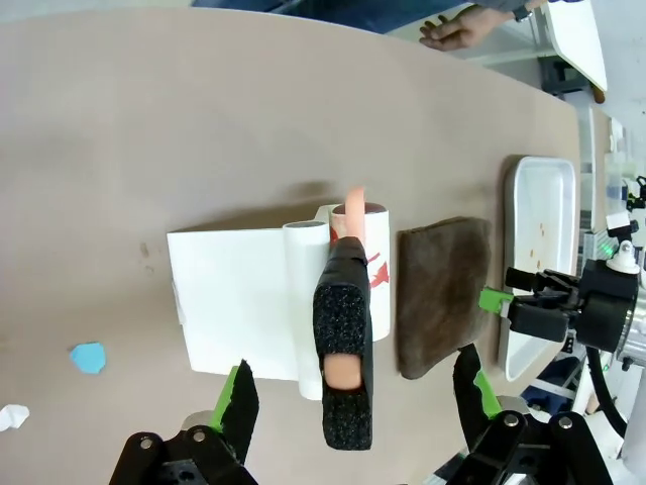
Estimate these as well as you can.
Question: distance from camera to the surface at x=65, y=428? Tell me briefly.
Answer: Somewhere near 7.7 in.

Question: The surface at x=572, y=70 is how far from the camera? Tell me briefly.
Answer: Approximately 89.8 in.

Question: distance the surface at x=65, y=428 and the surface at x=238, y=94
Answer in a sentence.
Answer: It's about 10.9 in.

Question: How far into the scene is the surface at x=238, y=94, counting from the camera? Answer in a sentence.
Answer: It's 9.6 in away.

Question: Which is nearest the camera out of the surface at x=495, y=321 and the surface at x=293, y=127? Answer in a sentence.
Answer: It looks like the surface at x=293, y=127 is nearer.

